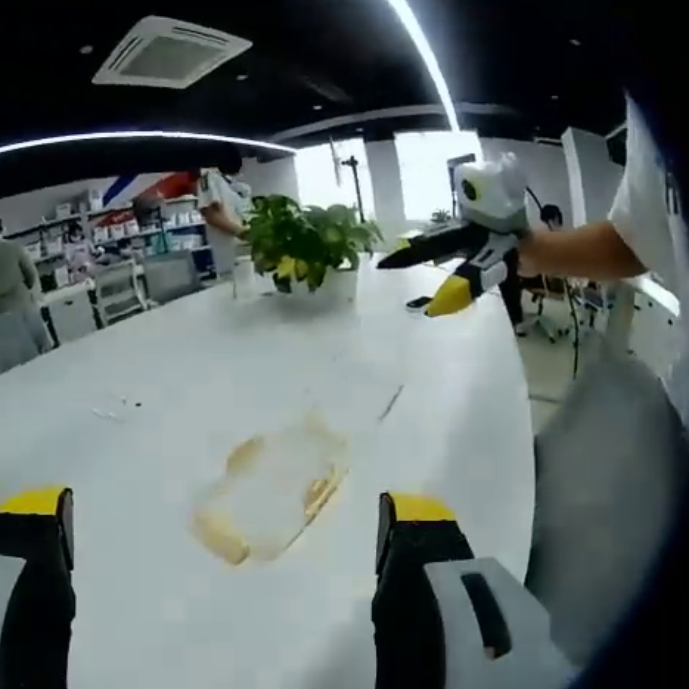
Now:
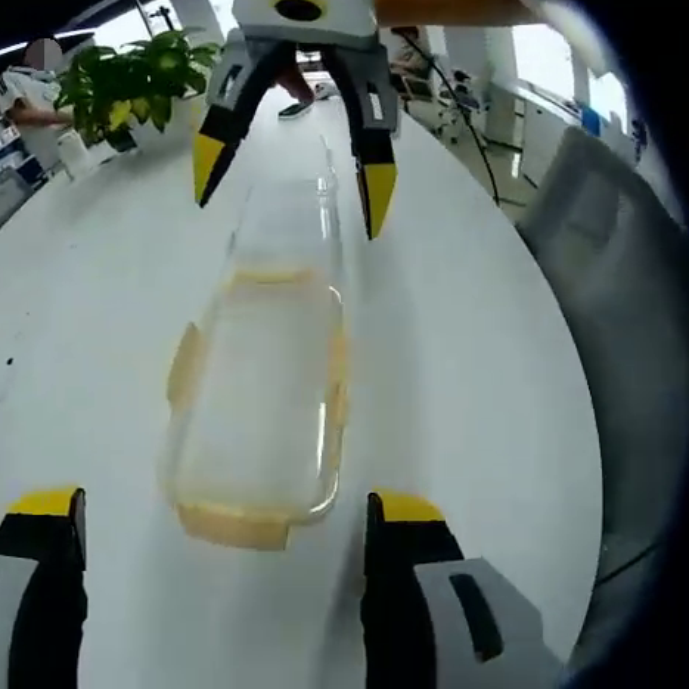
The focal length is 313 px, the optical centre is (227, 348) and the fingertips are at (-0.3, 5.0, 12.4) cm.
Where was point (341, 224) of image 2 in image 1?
[389, 414]
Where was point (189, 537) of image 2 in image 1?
[202, 548]
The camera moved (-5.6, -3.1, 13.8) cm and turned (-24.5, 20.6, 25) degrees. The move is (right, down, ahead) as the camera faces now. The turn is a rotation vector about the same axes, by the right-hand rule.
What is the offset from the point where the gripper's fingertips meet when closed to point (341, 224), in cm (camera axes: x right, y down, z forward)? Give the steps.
In image 1: (389, 414)
Lens distortion: too large to triangulate
Depth by eye ≈ 28.5 cm
Right of the camera ≈ 11.6 cm
Down from the camera ≈ -12.6 cm
From the fingertips = (right, down, depth) - fingertips = (11.6, -12.6, 28.5) - (-0.3, 5.0, 12.4) = (11.9, -17.6, 16.1) cm
Between the fingers? no
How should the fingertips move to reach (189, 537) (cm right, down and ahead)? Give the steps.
In image 1: (202, 548)
Lens distortion: too large to triangulate
Depth by eye ≈ 16.1 cm
Right of the camera ≈ -2.3 cm
Down from the camera ≈ 11.3 cm
From the fingertips = (right, down, depth) - fingertips = (-2.3, 11.3, 16.1) - (-0.3, 5.0, 12.4) = (-2.0, 6.3, 3.7) cm
Between the fingers? no
